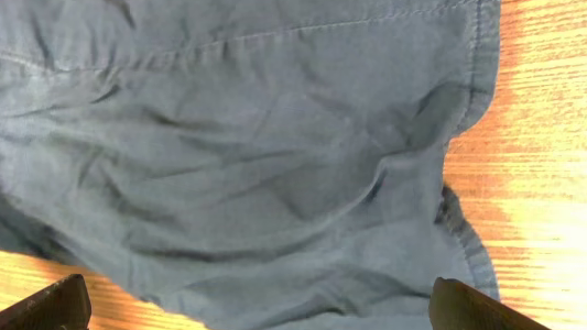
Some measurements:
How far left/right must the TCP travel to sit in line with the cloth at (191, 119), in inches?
2.1 in to the left

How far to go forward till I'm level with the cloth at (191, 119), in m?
~0.167 m

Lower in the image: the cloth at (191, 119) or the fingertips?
the fingertips

